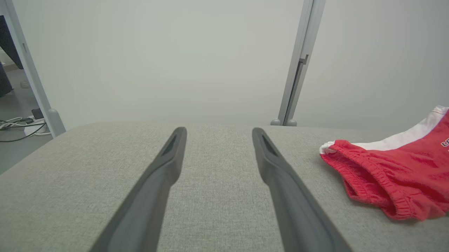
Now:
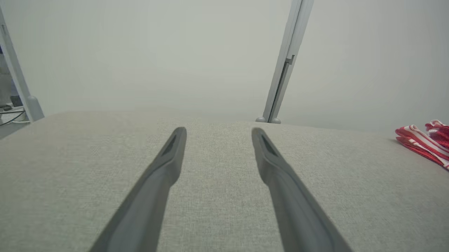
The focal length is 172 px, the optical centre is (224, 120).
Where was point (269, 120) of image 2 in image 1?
[284, 122]
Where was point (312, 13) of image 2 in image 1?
[325, 11]
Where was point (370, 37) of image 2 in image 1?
[388, 31]
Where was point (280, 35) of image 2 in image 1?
[293, 35]
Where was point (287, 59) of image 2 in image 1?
[300, 59]
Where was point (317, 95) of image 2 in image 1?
[334, 94]
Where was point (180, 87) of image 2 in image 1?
[194, 93]
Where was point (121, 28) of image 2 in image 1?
[134, 39]
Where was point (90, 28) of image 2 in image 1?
[104, 41]
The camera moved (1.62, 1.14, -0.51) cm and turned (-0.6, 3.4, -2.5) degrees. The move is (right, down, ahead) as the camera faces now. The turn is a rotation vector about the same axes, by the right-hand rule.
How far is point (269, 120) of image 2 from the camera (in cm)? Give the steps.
Match in image 1: (284, 122)
Lens distortion: small
With the camera's turn undone = (284, 122) rotated by (0.6, -3.4, 2.5) degrees = (273, 123)
Parallax in x = 273 - 269 = 4 px, too small to triangulate
Depth by eye ≈ 77.4 cm
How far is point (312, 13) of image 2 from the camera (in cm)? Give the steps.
Match in image 1: (325, 11)
Lens distortion: small
With the camera's turn undone = (325, 11) rotated by (0.6, -3.4, 2.5) degrees = (317, 16)
Parallax in x = 317 - 312 = 5 px, too small to triangulate
Depth by eye ≈ 57.0 cm
